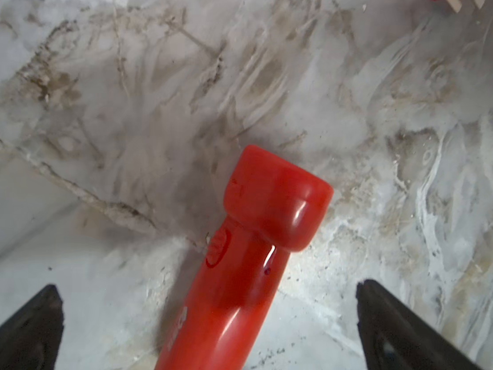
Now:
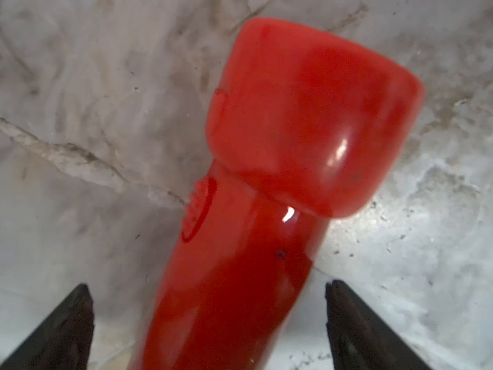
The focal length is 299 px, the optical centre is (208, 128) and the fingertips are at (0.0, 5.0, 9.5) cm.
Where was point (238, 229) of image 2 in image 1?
[244, 258]
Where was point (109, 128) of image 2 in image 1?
[150, 194]
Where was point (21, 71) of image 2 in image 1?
[93, 152]
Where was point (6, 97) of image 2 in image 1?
[80, 169]
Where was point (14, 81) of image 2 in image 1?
[86, 159]
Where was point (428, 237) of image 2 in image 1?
[340, 267]
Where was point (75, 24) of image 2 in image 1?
[135, 126]
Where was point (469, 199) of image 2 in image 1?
[360, 244]
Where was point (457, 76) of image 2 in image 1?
[352, 173]
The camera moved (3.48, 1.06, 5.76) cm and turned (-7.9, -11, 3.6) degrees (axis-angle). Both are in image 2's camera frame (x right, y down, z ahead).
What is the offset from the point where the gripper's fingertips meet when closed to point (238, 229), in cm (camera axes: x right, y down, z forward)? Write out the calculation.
Same point in image 1: (244, 258)
Lens distortion: small
Without the rotation = (244, 258) rotated by (7.9, 11, -3.6) degrees = (308, 212)
Disparity in x = 308 - 238 = 70 px
Pixels from centre = 308 - 208 = 100 px
Depth = (focal length * move right - pixels from centre * move ahead) / disparity = (299 * 3.48 - 100 * 5.76) / 70 = (1040.52 - 576) / 70 = 464.52 / 70 = 6.6 cm
Right of the camera = (x - centre x) * depth / focal length = (238 - 208) * 6.6 / 299 = 0.7 cm
Down from the camera = (y - centre y) * depth / focal length = (229 - 128) * 6.6 / 299 = 2.2 cm
Offset = (right, down, depth) - fingertips = (0.7, 2.2, 6.6) - (0.0, 5.0, 9.5) = (0.7, -2.8, -2.9) cm
Between the fingers? no
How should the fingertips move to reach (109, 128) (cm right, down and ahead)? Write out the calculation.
Same point in image 1: (150, 194)
Lens distortion: small
Without the rotation = (150, 194) rotated by (7.9, 11, -3.6) degrees = (212, 153)
Disparity in x = 212 - 109 = 103 px
Pixels from centre = 212 - 208 = 4 px
Depth = (focal length * move right - pixels from centre * move ahead) / disparity = (299 * 3.48 - 4 * 5.76) / 103 = (1040.52 - 23.04) / 103 = 1017.48 / 103 = 9.9 cm
Right of the camera = (x - centre x) * depth / focal length = (109 - 208) * 9.9 / 299 = -3.3 cm
Down from the camera = (y - centre y) * depth / focal length = (128 - 128) * 9.9 / 299 = 0.0 cm
Offset = (right, down, depth) - fingertips = (-3.3, 0.0, 9.9) - (0.0, 5.0, 9.5) = (-3.3, -5.0, 0.4) cm
Between the fingers? no
